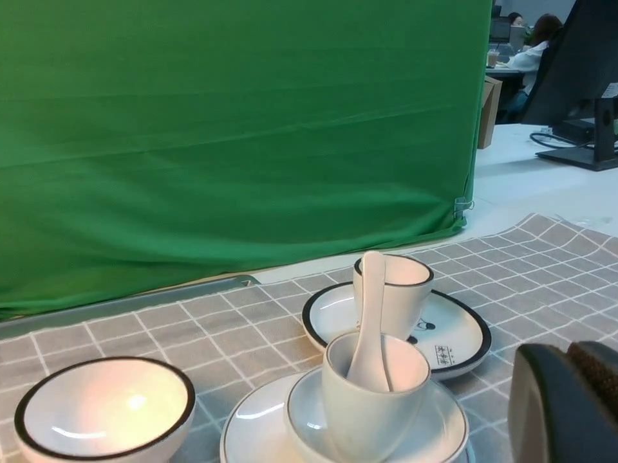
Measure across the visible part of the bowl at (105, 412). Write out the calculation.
Physical size ≈ 11.5 cm
Opposite edges: (16, 409), (194, 409)
Size in the image = 194 − 16 = 178 px
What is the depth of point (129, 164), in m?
0.610
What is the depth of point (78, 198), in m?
0.589
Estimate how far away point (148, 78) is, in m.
0.594
